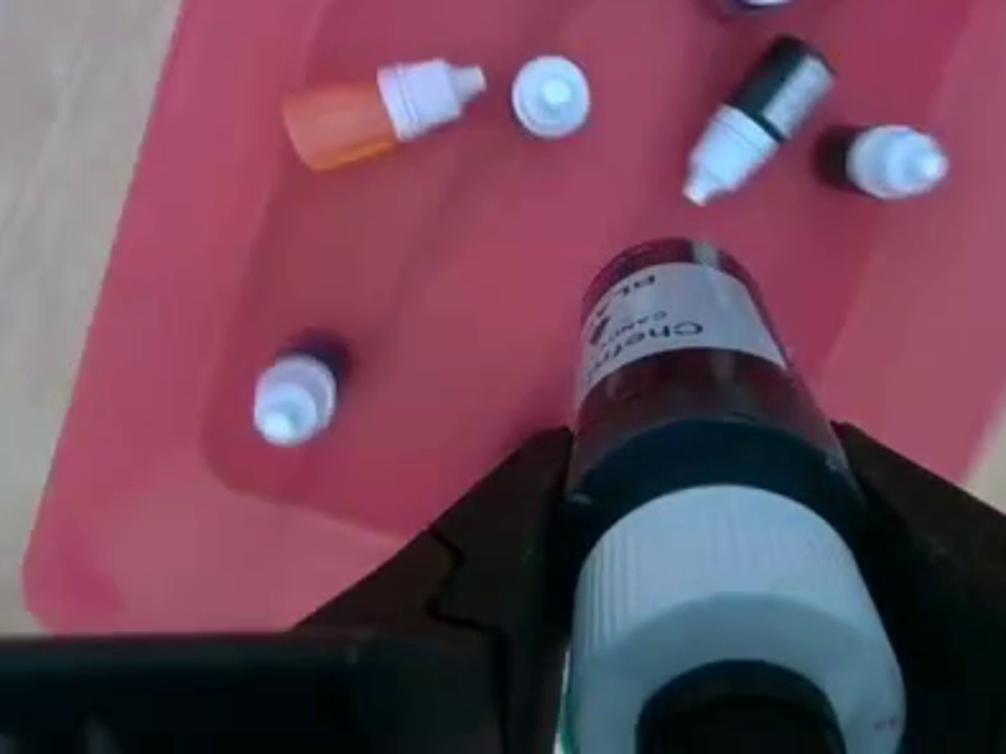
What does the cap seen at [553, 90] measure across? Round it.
2cm
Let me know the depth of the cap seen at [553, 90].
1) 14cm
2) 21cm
2
